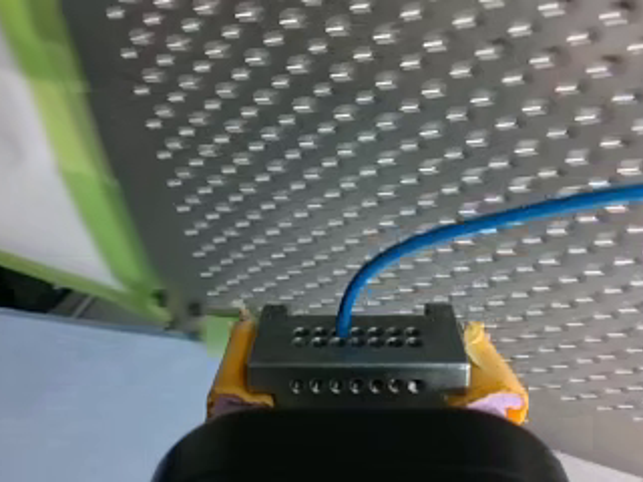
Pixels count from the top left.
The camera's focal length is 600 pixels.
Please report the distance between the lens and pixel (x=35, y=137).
37.9 cm
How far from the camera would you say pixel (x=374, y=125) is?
27.1 cm
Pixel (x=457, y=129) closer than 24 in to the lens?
Yes
